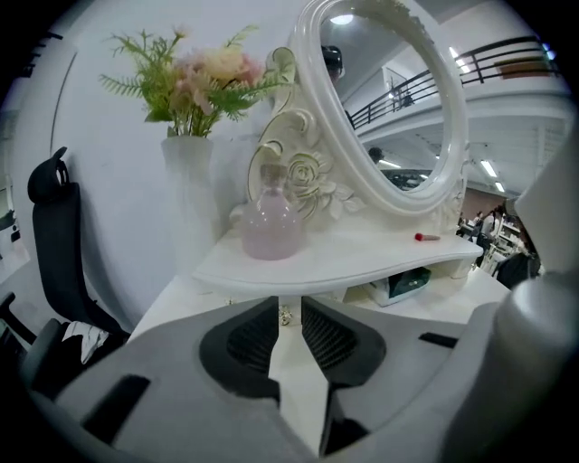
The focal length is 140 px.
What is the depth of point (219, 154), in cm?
21.2
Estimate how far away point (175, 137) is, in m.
0.12
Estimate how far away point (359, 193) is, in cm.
23.5
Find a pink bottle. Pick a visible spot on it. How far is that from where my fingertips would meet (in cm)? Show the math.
Where the fingertips would meet: at (298, 293), depth: about 11.0 cm
Pink bottle: at (270, 221), depth: about 15.3 cm
Ahead = object depth - fingertip depth = 15.3 - 11.0 = 4.3 cm
Right of the fingertips: about -3.0 cm
Down from the fingertips: about -6.4 cm
Total distance = sqrt(ahead^2 + right^2 + down^2) = sqrt(4.3^2 + (-3.0)^2 + (-6.4)^2) = 8.3 cm
